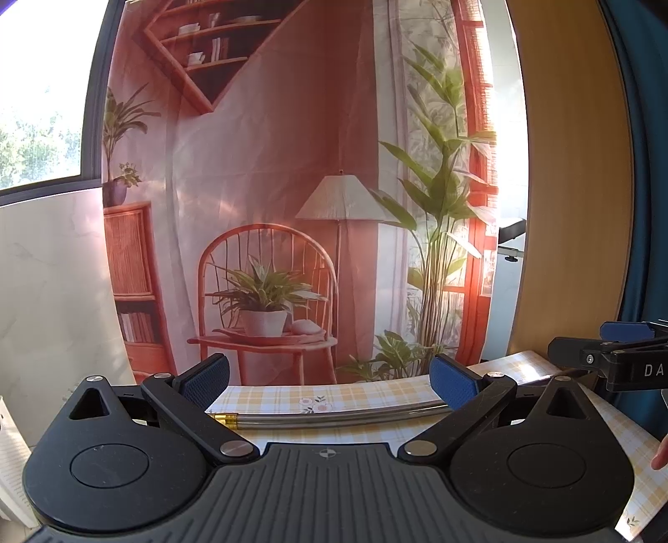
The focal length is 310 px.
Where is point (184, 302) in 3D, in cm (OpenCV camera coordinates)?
(-43.6, 6.1, 87.9)

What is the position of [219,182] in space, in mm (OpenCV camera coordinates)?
(-298, -273, 793)

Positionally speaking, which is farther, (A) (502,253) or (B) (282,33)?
(A) (502,253)

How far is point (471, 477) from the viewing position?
0.048 metres

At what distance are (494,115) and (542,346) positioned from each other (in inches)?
27.66

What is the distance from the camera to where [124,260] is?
32.60 inches

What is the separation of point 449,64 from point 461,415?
1001 mm

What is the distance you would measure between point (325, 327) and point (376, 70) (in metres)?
0.770

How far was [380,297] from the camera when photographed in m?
0.908

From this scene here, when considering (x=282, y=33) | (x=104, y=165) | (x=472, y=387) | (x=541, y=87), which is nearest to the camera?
(x=472, y=387)

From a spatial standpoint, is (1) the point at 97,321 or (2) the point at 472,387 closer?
(2) the point at 472,387

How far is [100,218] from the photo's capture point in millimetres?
940

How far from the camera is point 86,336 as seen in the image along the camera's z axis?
972 mm

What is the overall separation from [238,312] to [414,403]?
567mm

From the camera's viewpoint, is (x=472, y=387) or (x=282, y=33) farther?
(x=282, y=33)

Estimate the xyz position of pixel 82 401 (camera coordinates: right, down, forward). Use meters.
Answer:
(-0.075, 0.036, 0.068)

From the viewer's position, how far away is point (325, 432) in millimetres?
497

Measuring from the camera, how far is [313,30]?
679 millimetres

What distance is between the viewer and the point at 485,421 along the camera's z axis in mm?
71

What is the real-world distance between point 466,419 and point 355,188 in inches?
31.45

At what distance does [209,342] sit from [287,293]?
0.301m

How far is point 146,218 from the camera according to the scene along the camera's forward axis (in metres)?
0.801

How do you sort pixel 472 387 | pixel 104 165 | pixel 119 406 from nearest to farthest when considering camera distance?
pixel 119 406
pixel 472 387
pixel 104 165
